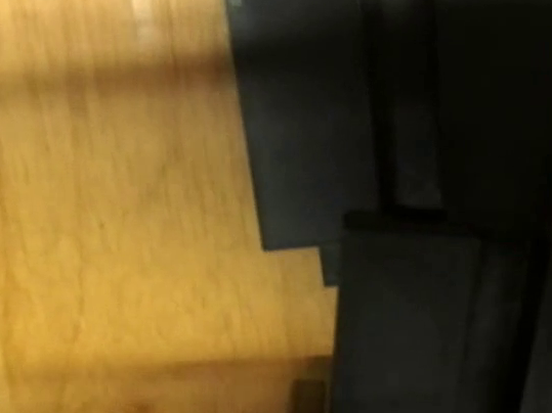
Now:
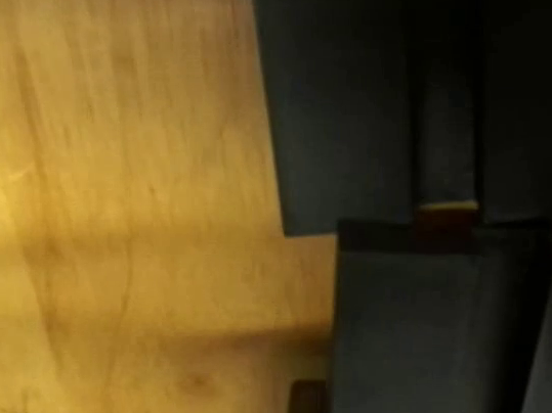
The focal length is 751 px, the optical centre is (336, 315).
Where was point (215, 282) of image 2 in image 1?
[159, 313]
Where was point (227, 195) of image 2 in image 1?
[170, 231]
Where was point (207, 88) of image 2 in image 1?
[152, 132]
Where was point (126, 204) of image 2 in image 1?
[78, 238]
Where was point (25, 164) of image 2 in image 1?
out of view
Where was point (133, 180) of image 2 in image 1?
[85, 215]
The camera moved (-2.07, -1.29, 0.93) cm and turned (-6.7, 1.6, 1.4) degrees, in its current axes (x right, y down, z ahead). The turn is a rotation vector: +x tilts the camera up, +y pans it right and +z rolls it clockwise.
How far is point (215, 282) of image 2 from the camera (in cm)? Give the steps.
Same point in image 1: (159, 313)
Lens distortion: small
Without the rotation = (159, 313) rotated by (6.7, -1.6, -1.4) degrees = (134, 229)
Shift in x = 134 - 215 = -81 px
Pixels from centre = 134 - 336 = -202 px
Depth = (focal length × move right - pixels from centre × move ahead) / shift = (751 × (-2.07) - (-202) × 0.93) / (-81) = (-1554.57 - (-187.86)) / (-81) = -1366.71 / (-81) = 16.9 cm
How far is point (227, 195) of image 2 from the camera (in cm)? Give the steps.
Same point in image 1: (170, 231)
Lens distortion: small
Without the rotation = (170, 231) rotated by (6.7, -1.6, -1.4) degrees = (141, 144)
Shift in x = 141 - 227 = -86 px
Pixels from centre = 141 - 336 = -195 px
Depth = (focal length × move right - pixels from centre × move ahead) / shift = (751 × (-2.07) - (-195) × 0.93) / (-86) = (-1554.57 - (-181.35)) / (-86) = -1373.22 / (-86) = 16.0 cm
